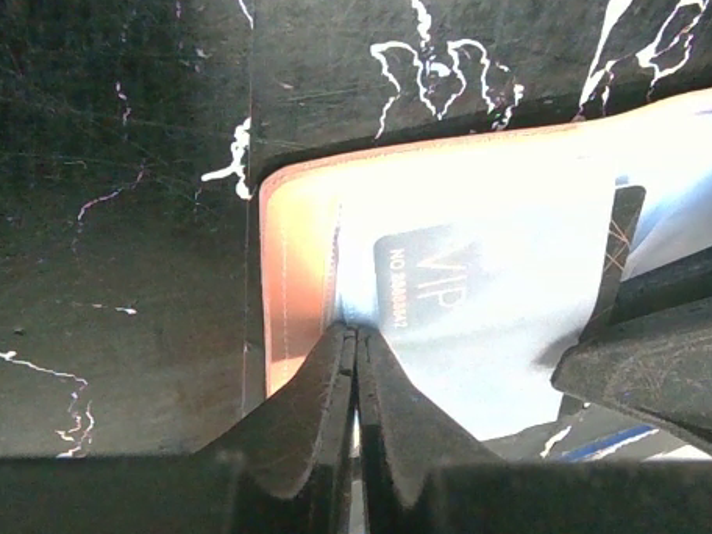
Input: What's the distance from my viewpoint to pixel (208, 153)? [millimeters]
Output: 101
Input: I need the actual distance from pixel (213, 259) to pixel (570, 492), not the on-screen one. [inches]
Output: 4
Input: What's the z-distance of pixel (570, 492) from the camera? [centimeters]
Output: 3
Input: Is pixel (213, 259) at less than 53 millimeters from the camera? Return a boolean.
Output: false
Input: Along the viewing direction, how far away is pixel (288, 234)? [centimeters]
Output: 12
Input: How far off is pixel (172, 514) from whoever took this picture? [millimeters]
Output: 32
